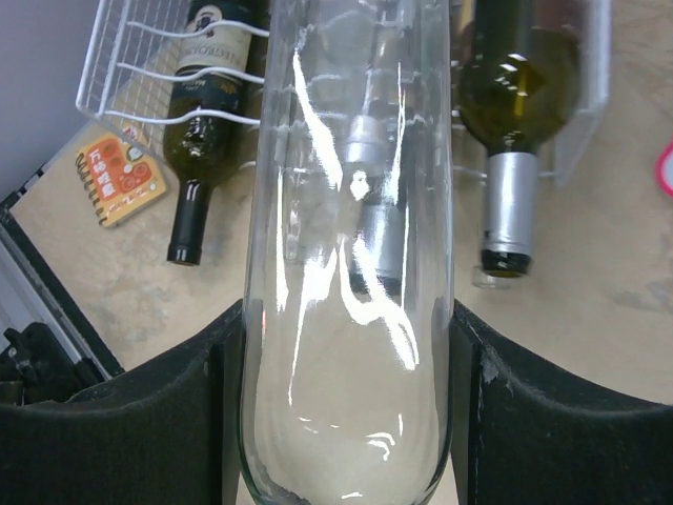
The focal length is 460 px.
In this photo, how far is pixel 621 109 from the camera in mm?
397

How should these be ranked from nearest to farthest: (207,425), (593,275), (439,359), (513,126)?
1. (207,425)
2. (439,359)
3. (513,126)
4. (593,275)

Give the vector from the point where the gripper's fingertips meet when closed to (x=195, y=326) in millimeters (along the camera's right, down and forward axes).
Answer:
(-142, 55, 302)

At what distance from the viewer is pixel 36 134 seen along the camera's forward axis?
1.807ft

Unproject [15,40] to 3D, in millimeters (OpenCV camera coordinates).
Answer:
(-325, -214, 472)

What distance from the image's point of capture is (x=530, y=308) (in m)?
0.379

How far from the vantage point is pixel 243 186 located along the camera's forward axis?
472 mm

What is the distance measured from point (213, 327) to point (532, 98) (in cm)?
22.0

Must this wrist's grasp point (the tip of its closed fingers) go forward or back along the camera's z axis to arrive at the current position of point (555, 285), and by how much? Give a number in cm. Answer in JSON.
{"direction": "forward", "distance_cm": 22.9}

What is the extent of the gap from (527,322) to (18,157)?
594mm

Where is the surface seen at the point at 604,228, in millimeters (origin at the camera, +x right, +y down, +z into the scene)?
(228, -20, 378)

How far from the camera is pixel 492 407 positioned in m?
0.082

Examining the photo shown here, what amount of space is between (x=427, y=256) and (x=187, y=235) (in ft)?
1.104

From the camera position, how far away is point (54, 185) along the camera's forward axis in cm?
53.4

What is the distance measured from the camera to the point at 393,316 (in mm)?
111

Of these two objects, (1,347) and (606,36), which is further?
(1,347)

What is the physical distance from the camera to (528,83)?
24.9 centimetres

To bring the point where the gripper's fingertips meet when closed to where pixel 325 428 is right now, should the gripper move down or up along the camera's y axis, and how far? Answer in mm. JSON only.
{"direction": "down", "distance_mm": 23}

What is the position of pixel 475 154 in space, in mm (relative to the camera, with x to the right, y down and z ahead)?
(128, -90, 417)

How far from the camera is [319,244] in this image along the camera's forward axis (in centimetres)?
11.6

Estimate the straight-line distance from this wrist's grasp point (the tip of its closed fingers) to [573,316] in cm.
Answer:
29.4

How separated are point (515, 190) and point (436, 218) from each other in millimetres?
156

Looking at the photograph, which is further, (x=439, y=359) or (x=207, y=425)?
(x=439, y=359)

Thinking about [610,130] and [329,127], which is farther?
[610,130]

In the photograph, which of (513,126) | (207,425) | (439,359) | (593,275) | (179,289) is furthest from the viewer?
(179,289)

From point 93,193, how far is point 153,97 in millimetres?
127
